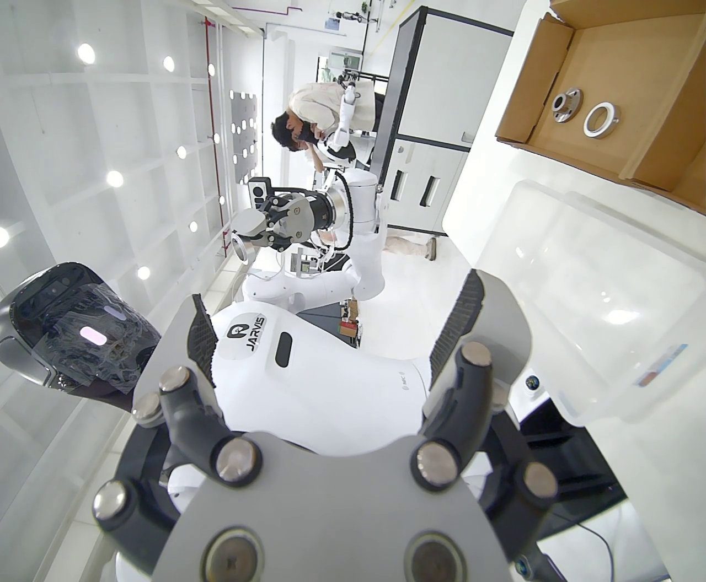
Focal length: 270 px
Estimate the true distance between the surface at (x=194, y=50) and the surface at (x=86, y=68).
2.44 m
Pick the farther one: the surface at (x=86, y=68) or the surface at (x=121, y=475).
the surface at (x=86, y=68)
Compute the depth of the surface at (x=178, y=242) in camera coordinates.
4.91 m
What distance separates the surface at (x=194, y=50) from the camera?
4.56 m
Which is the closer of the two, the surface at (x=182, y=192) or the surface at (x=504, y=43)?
the surface at (x=504, y=43)
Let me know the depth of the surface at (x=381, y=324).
3.96 m
